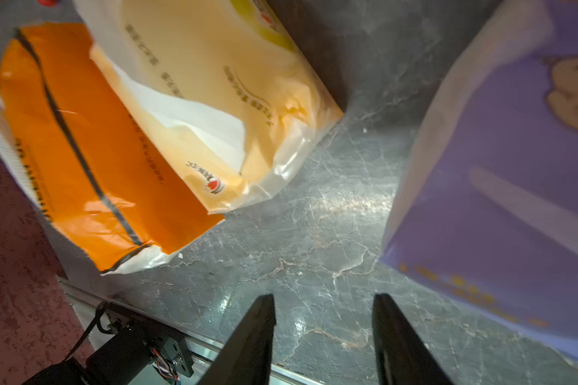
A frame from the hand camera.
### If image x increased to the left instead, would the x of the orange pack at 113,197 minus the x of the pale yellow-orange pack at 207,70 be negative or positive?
Positive

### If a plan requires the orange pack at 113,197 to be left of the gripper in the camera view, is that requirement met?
Yes

